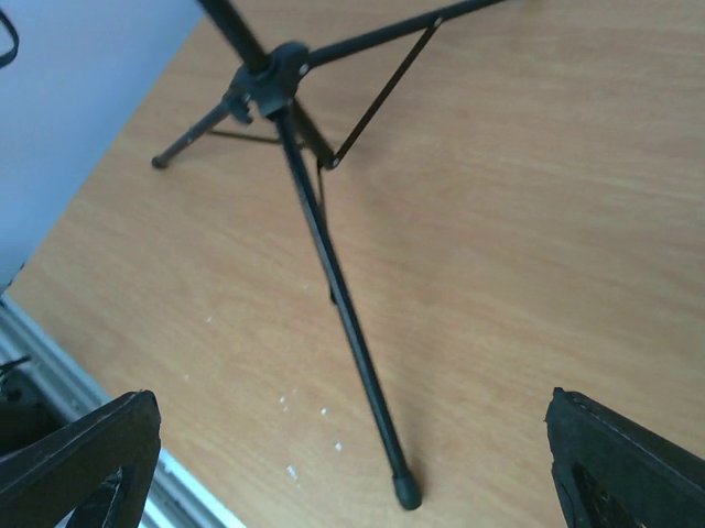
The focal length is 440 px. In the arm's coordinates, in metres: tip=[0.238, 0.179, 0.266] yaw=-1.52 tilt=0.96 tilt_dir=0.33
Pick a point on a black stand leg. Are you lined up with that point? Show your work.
Black stand leg: pixel (404, 484)
Going straight down, the gripper lands at: (484, 456)
Error right in the image ≈ -0.055 m
Error up in the image ≈ -0.017 m
Image right, in the arm's axes = (cos(yaw), sin(yaw)) = (cos(-1.52), sin(-1.52)) = (0.051, -0.999)
Image up, in the arm's axes = (-sin(yaw), cos(yaw)) = (0.999, 0.051)
Move = error right * image right + error up * image up = -0.055 * (0.051, -0.999) + (-0.017) * (0.999, 0.051) = (-0.020, 0.054) m
New position = tip + move = (0.238, 0.179) + (-0.020, 0.054) = (0.218, 0.233) m
Distance to move = sqrt((-0.020)^2 + 0.054^2) = 0.058 m
Lined up (within 0.02 m)? 0.058 >= 0.02, so no
